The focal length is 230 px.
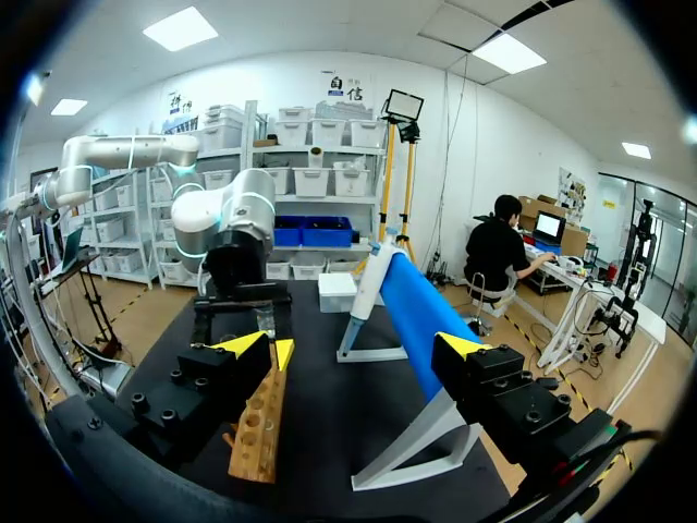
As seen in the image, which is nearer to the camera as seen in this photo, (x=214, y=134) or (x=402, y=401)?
(x=402, y=401)

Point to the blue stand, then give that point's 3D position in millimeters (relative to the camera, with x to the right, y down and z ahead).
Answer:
[419,311], at (66, 56, 217)

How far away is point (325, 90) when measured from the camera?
1954 mm

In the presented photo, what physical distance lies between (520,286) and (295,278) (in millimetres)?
2846

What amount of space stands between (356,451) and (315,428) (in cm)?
7.9

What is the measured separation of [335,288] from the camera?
0.645 meters

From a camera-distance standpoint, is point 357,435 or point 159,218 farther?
point 159,218

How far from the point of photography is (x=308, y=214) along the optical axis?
240.7 centimetres

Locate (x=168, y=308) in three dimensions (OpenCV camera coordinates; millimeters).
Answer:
(-1772, 518, 1630)

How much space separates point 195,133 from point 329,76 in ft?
4.832

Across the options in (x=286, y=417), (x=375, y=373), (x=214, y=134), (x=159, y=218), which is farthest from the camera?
(x=159, y=218)

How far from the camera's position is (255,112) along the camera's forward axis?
4.998 ft

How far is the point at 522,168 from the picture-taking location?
2.437m

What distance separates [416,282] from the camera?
245mm

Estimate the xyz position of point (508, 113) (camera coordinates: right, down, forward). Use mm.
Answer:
(2127, -1936, 2170)

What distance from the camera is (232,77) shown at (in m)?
1.734

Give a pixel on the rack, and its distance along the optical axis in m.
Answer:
(259,426), 0.213 m

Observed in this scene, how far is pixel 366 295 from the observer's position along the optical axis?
1.098 ft

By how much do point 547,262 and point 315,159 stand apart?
6.229ft
